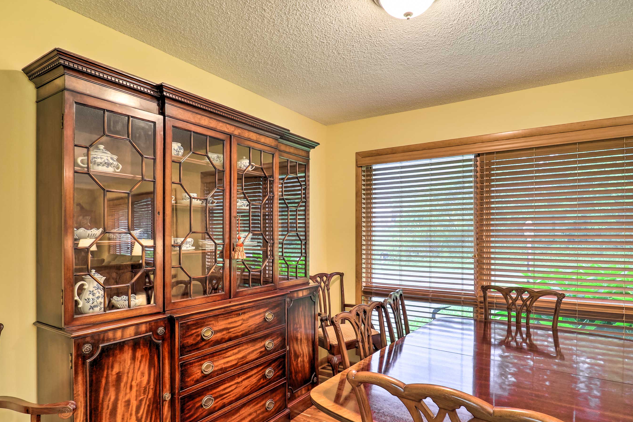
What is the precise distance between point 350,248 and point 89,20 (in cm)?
279

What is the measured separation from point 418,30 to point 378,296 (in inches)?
96.3

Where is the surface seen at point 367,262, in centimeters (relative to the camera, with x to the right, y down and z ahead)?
(53, 54, 388)

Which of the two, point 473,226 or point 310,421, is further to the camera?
point 473,226

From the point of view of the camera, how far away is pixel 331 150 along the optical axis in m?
4.18

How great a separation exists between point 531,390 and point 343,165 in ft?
9.59

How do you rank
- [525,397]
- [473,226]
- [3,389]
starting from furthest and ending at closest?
[473,226] → [3,389] → [525,397]

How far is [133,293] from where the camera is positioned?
6.28 feet

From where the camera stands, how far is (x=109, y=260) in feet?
6.05

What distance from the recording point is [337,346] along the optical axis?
123 inches

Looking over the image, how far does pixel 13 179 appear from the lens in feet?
6.00

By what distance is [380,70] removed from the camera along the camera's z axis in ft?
9.28

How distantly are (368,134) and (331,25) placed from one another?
1762mm

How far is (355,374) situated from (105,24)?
2367 millimetres

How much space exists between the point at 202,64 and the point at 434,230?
7.82 feet

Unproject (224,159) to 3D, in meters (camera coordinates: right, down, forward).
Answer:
(-0.58, -0.32, 2.45)

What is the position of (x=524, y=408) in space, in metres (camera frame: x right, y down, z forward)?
(0.75, 0.72, 1.30)

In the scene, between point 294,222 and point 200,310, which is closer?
point 200,310

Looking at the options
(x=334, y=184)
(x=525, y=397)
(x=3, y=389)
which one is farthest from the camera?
(x=334, y=184)

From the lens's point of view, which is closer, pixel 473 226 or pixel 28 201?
pixel 28 201

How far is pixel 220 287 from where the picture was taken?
2.35 m

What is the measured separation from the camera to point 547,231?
3025mm

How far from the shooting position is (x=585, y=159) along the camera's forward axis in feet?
9.64
